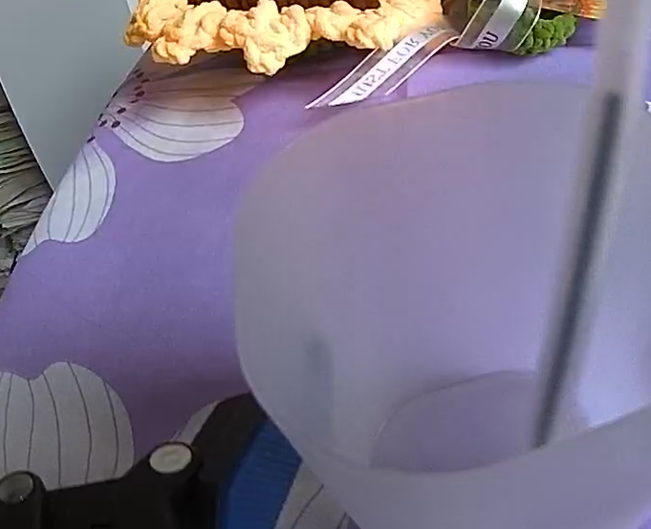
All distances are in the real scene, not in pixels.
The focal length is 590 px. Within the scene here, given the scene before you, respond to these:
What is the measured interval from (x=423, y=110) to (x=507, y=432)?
0.090 m

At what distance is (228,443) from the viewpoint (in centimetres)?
9.2

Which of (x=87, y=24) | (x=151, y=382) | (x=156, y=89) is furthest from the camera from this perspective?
(x=87, y=24)

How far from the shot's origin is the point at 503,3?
0.828 feet

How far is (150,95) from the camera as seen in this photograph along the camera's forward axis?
1.092ft

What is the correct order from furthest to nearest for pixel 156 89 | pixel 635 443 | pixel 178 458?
1. pixel 156 89
2. pixel 178 458
3. pixel 635 443

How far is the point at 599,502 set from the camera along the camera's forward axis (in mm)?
77

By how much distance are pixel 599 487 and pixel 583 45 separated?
0.878 feet

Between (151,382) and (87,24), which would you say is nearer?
(151,382)

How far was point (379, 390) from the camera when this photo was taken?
0.480ft

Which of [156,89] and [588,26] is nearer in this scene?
[588,26]

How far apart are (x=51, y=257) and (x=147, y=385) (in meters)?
0.098

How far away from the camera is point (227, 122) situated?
0.967 ft

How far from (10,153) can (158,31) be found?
715mm

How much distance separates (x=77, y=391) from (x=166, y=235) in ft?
0.255

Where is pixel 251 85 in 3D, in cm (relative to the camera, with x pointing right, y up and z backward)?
(-4.4, 9.6, -31.3)

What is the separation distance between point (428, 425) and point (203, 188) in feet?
0.508

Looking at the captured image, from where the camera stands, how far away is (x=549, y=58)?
0.271 metres

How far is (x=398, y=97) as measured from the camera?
27.3 cm

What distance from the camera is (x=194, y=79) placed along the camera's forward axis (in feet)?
1.100

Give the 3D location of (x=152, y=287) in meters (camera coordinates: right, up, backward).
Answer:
(-0.068, -0.010, -0.221)

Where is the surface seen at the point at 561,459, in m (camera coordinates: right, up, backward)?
(0.027, -0.024, -0.063)

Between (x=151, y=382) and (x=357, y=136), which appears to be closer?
(x=357, y=136)
